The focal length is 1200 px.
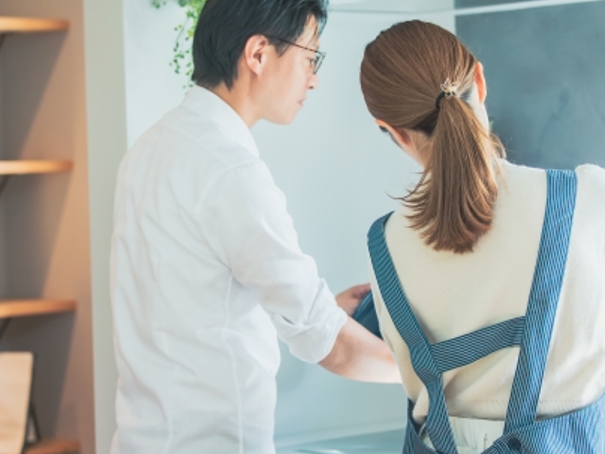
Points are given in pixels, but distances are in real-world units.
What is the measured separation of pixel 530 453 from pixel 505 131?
3.57 ft

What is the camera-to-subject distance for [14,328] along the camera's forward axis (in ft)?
8.99

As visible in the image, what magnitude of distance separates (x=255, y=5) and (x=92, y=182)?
950mm

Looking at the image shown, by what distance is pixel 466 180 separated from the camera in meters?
1.39

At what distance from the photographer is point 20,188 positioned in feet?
8.96

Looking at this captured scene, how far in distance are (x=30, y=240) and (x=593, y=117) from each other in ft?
4.13

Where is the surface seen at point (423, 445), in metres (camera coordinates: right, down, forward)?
(0.15, 0.27, 1.49)

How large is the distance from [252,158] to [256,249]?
132 mm

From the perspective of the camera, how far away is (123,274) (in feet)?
5.44

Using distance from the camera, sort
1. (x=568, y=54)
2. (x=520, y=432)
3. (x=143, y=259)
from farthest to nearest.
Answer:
(x=568, y=54) > (x=143, y=259) > (x=520, y=432)

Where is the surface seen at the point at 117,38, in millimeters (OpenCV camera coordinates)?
(-362, -369, 2352)

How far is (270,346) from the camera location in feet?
5.52

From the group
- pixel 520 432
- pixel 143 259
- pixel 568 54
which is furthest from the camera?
pixel 568 54

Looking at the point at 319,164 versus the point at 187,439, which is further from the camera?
the point at 319,164

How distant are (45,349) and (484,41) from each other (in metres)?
1.16

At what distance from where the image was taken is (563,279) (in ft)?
4.48

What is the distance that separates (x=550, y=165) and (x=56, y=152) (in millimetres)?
1049

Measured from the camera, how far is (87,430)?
253 centimetres

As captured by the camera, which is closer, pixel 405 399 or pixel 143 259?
pixel 143 259

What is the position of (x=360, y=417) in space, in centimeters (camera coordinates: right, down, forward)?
(11, 38, 239)

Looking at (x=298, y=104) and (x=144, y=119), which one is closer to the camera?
(x=298, y=104)

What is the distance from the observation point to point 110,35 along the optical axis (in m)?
2.38

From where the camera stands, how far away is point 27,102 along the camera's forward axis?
2.68 metres
